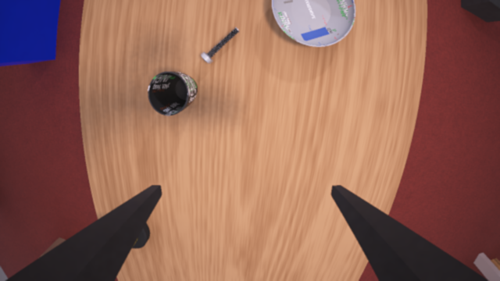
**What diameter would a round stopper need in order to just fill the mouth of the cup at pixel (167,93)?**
5 centimetres

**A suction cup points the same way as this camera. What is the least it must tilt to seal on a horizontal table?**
17°

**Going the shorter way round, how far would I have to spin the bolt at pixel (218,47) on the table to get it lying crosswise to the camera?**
42°

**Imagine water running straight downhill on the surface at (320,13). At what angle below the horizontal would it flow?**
0°

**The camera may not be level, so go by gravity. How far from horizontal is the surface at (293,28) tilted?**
37°

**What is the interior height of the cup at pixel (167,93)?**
7 centimetres

